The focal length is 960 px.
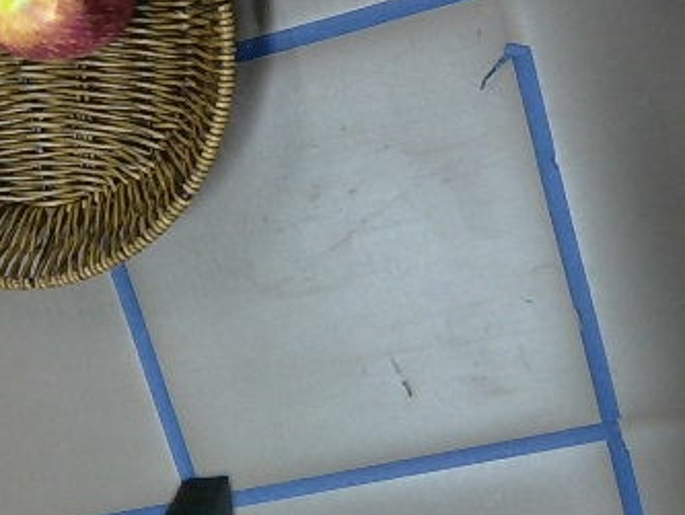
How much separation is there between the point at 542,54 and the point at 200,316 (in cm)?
22.7

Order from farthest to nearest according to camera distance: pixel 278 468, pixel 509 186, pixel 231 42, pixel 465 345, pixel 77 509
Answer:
pixel 77 509 → pixel 278 468 → pixel 465 345 → pixel 509 186 → pixel 231 42

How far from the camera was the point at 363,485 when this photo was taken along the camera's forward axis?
1.750 feet

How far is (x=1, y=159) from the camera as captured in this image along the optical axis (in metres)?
0.512

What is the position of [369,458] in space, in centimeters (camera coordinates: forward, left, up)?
(52.8, -1.5, -10.8)

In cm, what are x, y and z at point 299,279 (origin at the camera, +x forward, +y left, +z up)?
(50.7, 2.2, -1.1)

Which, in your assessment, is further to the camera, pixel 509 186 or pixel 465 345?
pixel 465 345

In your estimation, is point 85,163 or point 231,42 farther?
point 85,163

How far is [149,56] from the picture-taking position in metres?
0.482

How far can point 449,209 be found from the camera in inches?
18.78

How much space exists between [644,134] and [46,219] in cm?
30.7

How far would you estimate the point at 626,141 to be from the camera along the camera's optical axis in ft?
1.466

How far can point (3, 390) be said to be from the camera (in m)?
0.566

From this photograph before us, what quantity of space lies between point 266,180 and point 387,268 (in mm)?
77

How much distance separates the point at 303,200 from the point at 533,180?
11.7 cm

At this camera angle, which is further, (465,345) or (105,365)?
(105,365)

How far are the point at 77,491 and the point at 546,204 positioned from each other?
1.038 ft

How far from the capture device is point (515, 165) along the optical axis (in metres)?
0.463

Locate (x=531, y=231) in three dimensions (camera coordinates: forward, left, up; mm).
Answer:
(471, -94, 13)

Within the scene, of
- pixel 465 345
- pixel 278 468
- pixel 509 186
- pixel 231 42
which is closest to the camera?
pixel 231 42

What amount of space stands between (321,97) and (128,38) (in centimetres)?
10.0

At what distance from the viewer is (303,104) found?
0.477 m

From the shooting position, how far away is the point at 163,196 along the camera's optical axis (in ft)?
1.566
